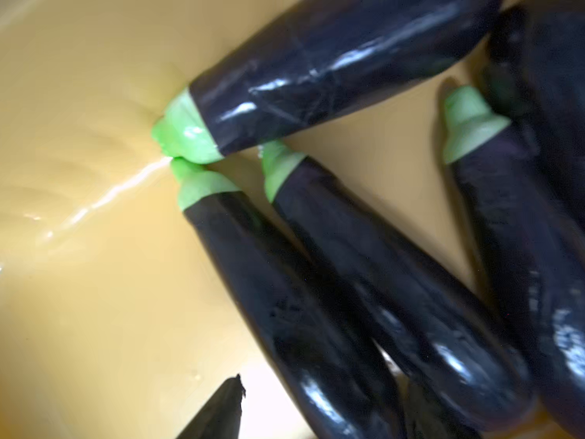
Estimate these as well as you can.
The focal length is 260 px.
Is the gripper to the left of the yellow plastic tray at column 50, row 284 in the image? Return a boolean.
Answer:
false
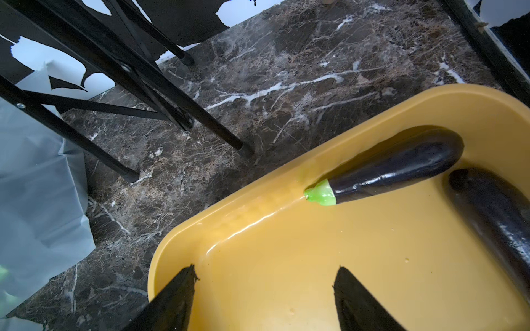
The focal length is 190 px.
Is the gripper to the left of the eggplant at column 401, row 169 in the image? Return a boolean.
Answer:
true
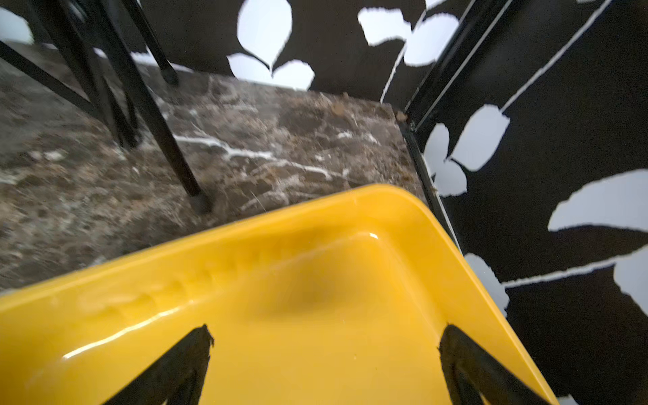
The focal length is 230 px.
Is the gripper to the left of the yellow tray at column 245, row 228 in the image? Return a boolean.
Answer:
false
